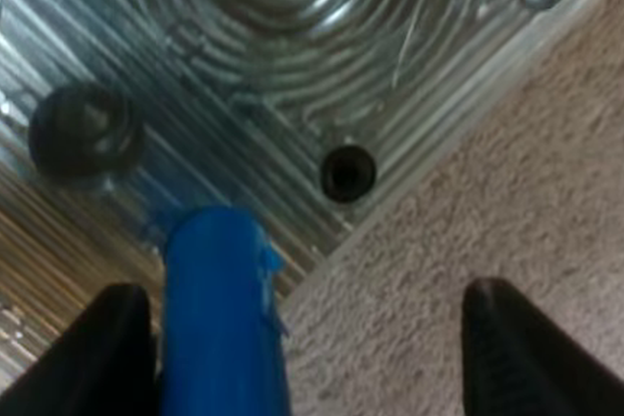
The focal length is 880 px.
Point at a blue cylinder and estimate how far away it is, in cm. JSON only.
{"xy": [224, 356], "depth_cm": 11.6}
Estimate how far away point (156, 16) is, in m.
0.140
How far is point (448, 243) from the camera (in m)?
0.226
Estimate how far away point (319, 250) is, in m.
0.155
